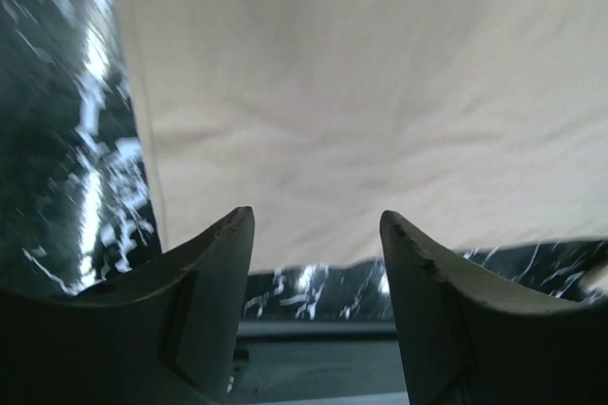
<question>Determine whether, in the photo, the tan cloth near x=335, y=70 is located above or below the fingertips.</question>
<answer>above</answer>
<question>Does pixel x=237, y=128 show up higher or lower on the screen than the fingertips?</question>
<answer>higher</answer>
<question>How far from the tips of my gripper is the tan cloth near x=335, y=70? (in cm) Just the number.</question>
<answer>8.5</answer>
